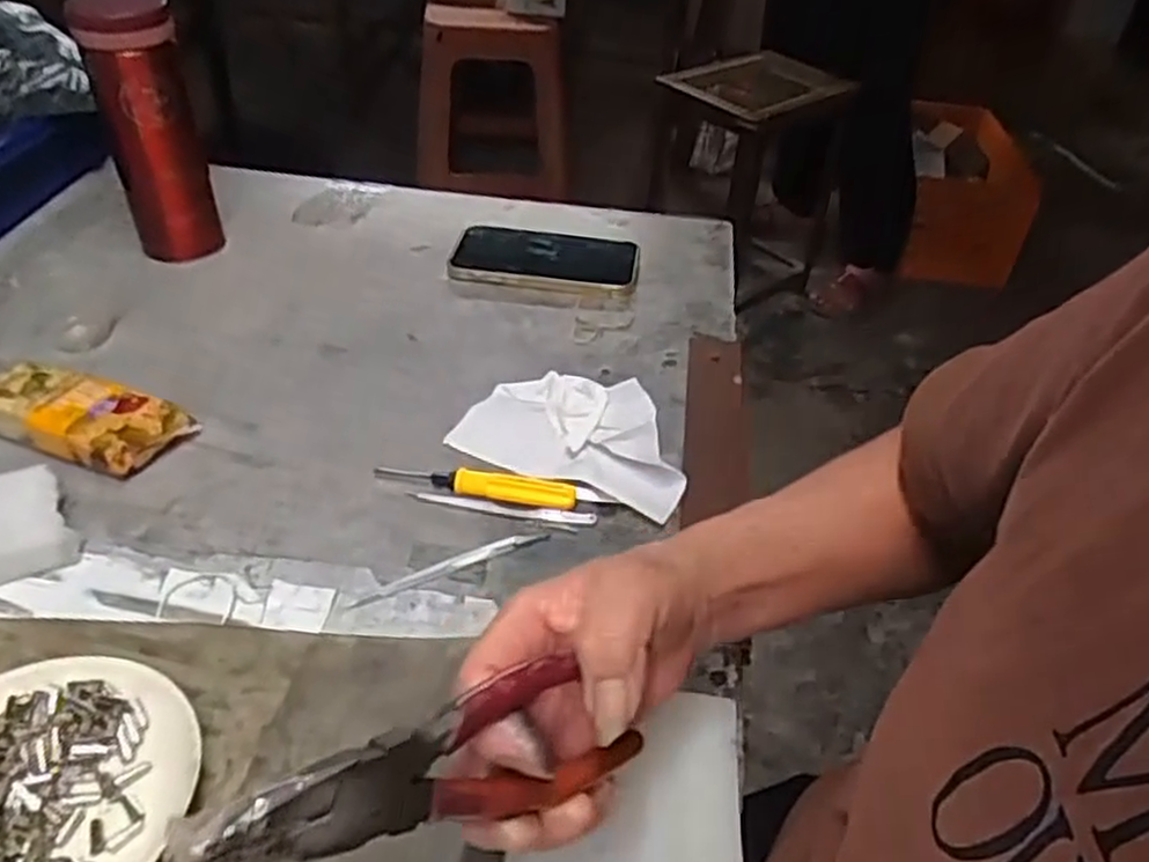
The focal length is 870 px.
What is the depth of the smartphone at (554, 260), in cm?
71.3
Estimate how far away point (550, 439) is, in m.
0.526
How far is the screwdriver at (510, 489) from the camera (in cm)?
50.2
